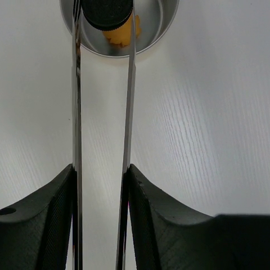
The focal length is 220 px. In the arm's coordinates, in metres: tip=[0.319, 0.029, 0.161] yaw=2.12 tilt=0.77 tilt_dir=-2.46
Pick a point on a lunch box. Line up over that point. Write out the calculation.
Lunch box: at (160, 22)
Where the gripper would land: (116, 139)
Gap right in the image ≈ 0.052 m
Gap up in the image ≈ 0.144 m
Image right, in the arm's axes = (cos(yaw), sin(yaw)) = (cos(2.12), sin(2.12)) = (-0.522, 0.853)
Image up, in the arm's axes = (-sin(yaw), cos(yaw)) = (-0.853, -0.522)
Move = gap right · image right + gap up · image up = 0.052 · (-0.522, 0.853) + 0.144 · (-0.853, -0.522) = (-0.150, -0.031) m
New position = tip + move = (0.319, 0.029) + (-0.150, -0.031) = (0.169, -0.002) m
Distance to move = √((-0.150)² + (-0.031)²) = 0.153 m
Lined up before the move (within 0.02 m)? 0.153 ≥ 0.02, so no
